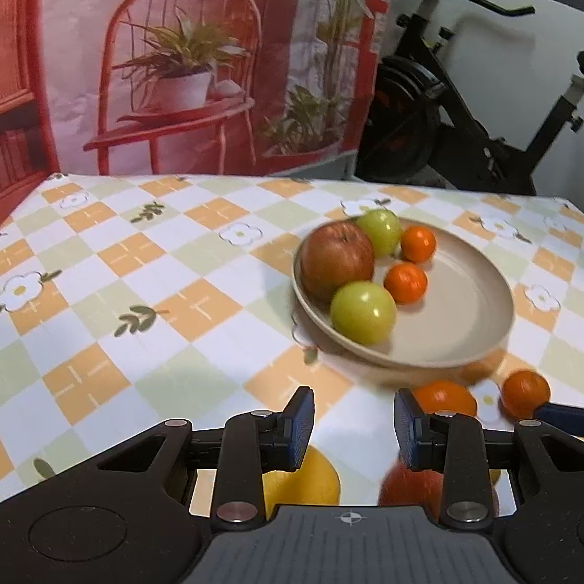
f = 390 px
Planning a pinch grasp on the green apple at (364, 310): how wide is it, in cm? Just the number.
4.7

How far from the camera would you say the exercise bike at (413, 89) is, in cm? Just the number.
119.8

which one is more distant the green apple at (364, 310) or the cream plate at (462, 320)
cream plate

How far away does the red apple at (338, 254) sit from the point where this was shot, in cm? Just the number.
29.1

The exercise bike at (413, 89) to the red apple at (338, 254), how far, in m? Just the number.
1.171

